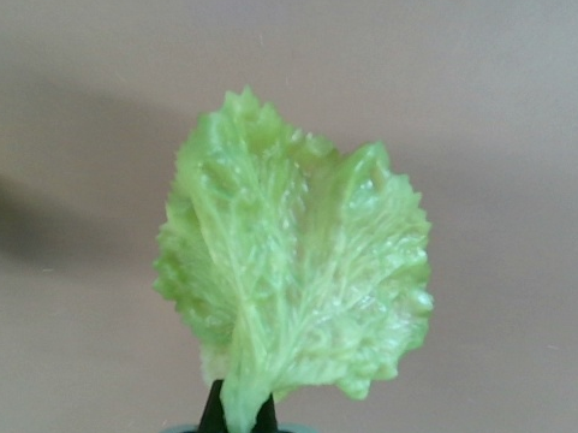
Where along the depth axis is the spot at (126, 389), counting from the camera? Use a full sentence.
The z-distance from the camera to the spot at (126, 389) is 330mm.
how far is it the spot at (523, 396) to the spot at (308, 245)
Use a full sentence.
The distance separating the spot at (523, 396) and the spot at (308, 245) is roughly 319mm.
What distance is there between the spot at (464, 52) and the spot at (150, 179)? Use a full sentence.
The distance of the spot at (464, 52) from the spot at (150, 179) is about 193mm.
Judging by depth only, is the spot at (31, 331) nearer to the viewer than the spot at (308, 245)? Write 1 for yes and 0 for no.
0
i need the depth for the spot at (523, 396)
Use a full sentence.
The camera's distance to the spot at (523, 396) comes out to 363mm.
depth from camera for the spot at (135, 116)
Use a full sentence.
The camera sees the spot at (135, 116) at a depth of 262mm.
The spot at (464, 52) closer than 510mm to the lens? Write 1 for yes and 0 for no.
1
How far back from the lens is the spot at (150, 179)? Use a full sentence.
The spot at (150, 179) appears at a camera distance of 276mm.
